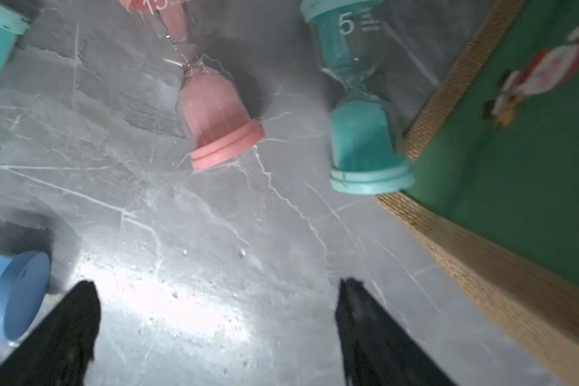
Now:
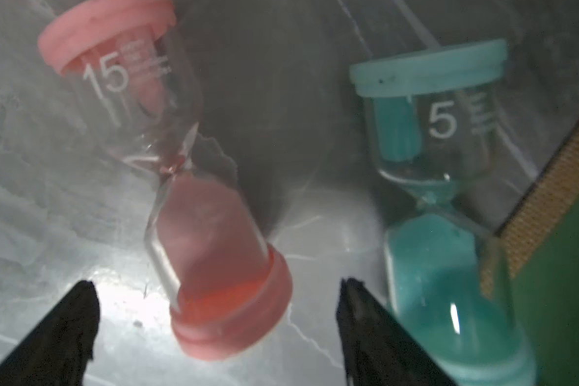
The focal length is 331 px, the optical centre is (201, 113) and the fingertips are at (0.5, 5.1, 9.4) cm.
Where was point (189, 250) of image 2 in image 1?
[200, 108]
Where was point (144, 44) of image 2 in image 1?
out of view
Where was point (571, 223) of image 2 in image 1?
[459, 111]
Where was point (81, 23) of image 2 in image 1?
out of view
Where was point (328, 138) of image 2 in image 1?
[292, 58]
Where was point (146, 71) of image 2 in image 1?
out of view
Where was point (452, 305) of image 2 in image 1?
[364, 145]
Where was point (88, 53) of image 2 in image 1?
out of view
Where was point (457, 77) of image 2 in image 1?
out of view
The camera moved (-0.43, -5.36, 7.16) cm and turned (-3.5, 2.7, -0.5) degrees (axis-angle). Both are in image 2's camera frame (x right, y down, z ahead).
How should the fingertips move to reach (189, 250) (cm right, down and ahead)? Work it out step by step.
Match in image 1: (200, 108)
Lens distortion: small
Corrected for the turn = (200, 108) rotated by (3.5, -2.7, 0.5) degrees = (184, 88)
Disparity in y = 88 - 250 = -162 px
Pixels from centre = 88 - 113 = -25 px
Depth = (focal length * move down - pixels from centre * move ahead) / disparity = (331 * (-5.36) - (-25) * 7.16) / (-162) = (-1774.16 - (-179)) / (-162) = -1595.16 / (-162) = 9.8 cm
Right of the camera: about -0.4 cm
Down from the camera: about 3.8 cm
Offset = (right, down, depth) - fingertips = (-0.4, 3.8, 9.8) - (0.5, 5.1, 9.4) = (-0.9, -1.3, 0.4) cm
If I closed now, would that point be between the fingertips? maybe
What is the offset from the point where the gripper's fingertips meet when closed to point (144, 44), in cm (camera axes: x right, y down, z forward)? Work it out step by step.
Match in image 1: out of view, so can't triangulate
Depth: about 9.7 cm
Right of the camera = (x - centre x) * depth / focal length = (144 - 201) * 9.7 / 331 = -1.7 cm
Down from the camera = (y - centre y) * depth / focal length = (44 - 113) * 9.7 / 331 = -2.0 cm
Offset = (right, down, depth) - fingertips = (-1.7, -2.0, 9.7) - (0.5, 5.1, 9.4) = (-2.2, -7.1, 0.3) cm
If I closed now, would that point be between the fingertips? no
